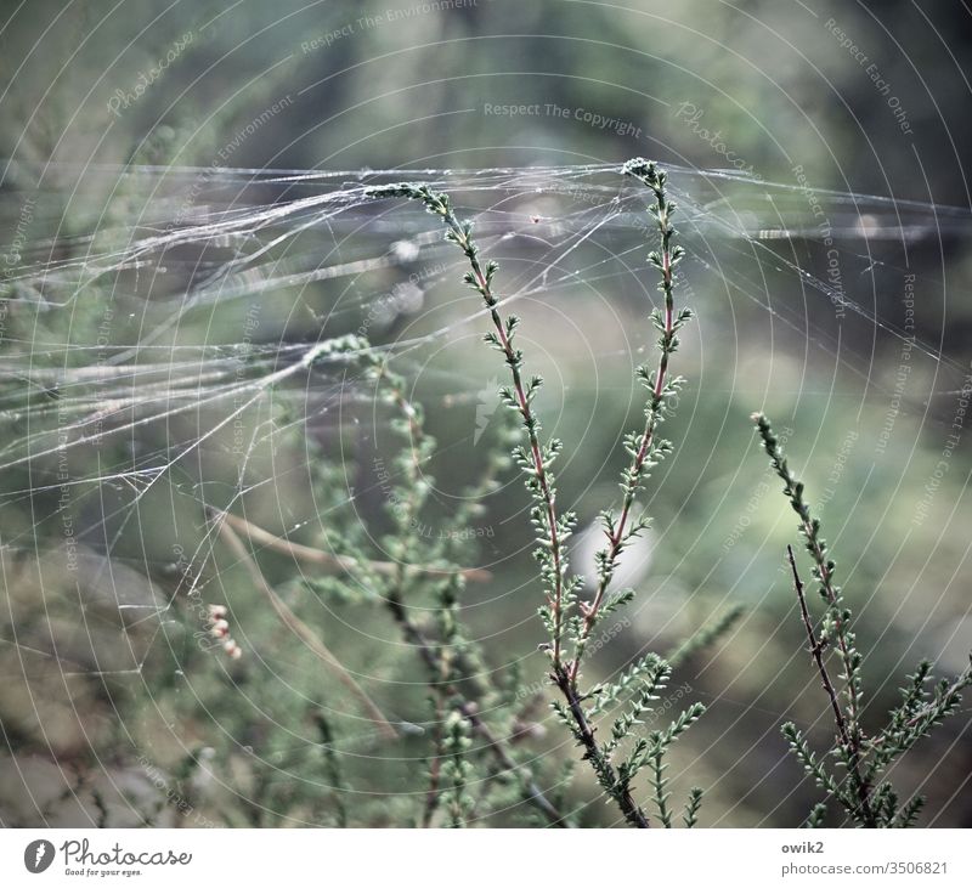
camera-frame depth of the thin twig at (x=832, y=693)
The thin twig at (x=832, y=693) sits about 26.3 cm away.

